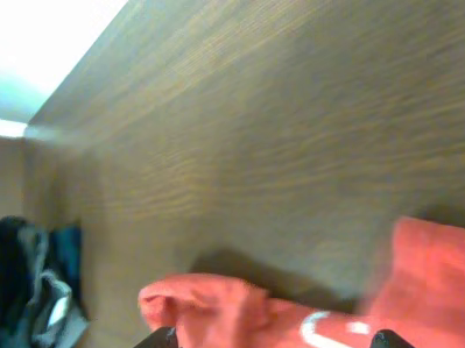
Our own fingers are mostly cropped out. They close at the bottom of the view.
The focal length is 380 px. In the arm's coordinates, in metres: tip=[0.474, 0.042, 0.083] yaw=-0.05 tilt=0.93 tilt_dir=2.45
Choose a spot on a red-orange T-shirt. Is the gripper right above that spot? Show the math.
Red-orange T-shirt: pixel (464, 314)
Spot straight below the gripper: (412, 310)
Error right in the picture ≈ 0.018 m
Error up in the picture ≈ 0.001 m
Picture right, in the arm's axes = (cos(yaw), sin(yaw)) = (cos(-0.05), sin(-0.05)) = (0.999, -0.050)
Picture up, in the arm's axes = (-sin(yaw), cos(yaw)) = (0.050, 0.999)
Move = error right × picture right + error up × picture up = 0.018 × (0.999, -0.050) + 0.001 × (0.050, 0.999) = (0.018, 0.000) m
Goal = tip + move = (0.474, 0.042) + (0.018, 0.000) = (0.492, 0.042) m
Distance to move = √(0.018² + 0.000²) = 0.018 m
Lined up (within 0.02 m)? 0.018 < 0.02, so yes
